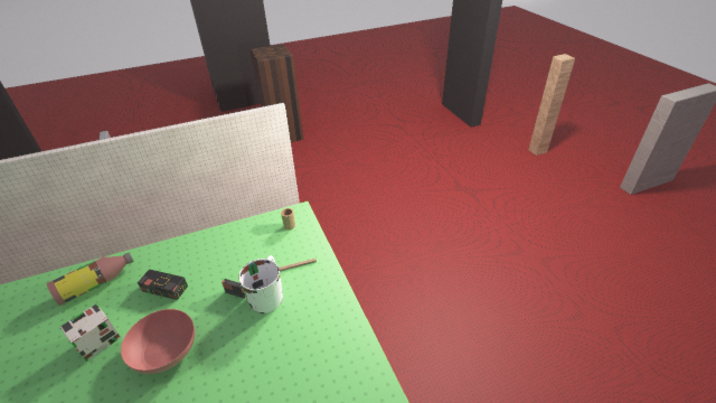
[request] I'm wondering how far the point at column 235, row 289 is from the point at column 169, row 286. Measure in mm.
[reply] 167 millimetres
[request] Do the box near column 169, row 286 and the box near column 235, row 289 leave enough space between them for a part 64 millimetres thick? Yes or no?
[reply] Yes
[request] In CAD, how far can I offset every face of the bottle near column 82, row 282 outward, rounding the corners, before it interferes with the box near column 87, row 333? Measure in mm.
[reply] 117 millimetres
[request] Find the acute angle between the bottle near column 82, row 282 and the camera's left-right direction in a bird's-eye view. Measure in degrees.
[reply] 40°
